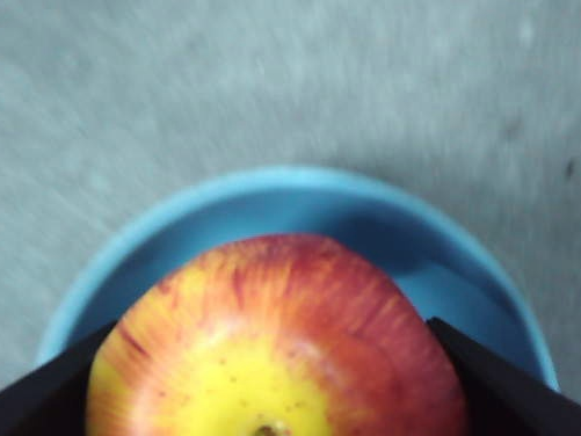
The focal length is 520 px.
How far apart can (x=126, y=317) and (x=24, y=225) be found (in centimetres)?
11.7

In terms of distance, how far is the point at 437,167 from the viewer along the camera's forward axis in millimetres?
189

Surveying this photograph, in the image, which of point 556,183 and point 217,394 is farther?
point 556,183

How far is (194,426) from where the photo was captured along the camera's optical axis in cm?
7.8

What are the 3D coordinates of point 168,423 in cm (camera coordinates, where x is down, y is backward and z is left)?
(3.1, -7.9, 1.8)

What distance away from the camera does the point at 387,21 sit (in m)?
0.200

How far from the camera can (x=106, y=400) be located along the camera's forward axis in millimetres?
85

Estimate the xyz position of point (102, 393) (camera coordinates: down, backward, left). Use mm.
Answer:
(29, -86, 31)

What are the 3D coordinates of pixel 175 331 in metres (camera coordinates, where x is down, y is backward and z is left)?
(0.018, -0.082, 0.018)

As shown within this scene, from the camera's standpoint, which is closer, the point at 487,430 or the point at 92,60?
the point at 487,430

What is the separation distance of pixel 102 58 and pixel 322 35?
8.4cm

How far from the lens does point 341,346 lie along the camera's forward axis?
0.262 ft

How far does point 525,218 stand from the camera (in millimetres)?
186

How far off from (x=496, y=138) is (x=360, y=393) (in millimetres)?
141

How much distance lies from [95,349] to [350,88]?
0.133 m

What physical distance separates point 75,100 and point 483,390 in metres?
0.169

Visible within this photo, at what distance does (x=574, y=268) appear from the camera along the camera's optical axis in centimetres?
18.3

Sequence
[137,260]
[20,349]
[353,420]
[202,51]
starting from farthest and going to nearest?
[202,51] → [20,349] → [137,260] → [353,420]

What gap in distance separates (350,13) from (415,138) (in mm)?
55

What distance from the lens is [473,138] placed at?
191mm

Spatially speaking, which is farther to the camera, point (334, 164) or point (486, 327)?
point (334, 164)

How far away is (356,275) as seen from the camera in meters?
0.087

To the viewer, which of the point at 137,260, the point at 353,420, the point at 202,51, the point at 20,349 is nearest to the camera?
the point at 353,420
